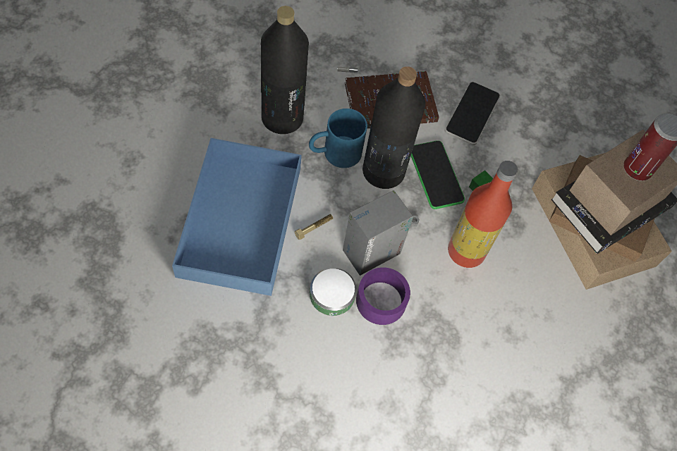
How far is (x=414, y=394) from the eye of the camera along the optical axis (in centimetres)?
140.5

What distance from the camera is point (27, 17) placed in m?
1.730

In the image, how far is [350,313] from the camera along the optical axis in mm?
1468

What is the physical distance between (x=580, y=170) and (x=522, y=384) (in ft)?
1.407

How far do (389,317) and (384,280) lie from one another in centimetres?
8.8

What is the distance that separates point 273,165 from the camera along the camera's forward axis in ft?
5.250

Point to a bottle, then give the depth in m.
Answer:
[393, 130], 1.421 m

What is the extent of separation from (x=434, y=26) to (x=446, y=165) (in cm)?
37.8

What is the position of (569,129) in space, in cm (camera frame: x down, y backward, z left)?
(-20.7, -170.7, -49.6)

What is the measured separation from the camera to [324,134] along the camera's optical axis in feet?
5.081

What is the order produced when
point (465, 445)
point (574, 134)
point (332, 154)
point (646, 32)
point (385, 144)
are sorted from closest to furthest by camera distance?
point (465, 445), point (385, 144), point (332, 154), point (574, 134), point (646, 32)

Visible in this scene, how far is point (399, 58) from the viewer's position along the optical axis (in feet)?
5.773

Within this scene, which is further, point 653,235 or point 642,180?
point 653,235

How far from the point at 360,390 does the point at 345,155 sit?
0.463m

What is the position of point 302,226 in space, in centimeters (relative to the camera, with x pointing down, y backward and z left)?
(0.2, -154.4, 7.1)

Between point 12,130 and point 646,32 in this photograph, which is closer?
point 12,130

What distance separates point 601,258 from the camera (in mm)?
1484

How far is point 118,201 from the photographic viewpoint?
1.538 metres
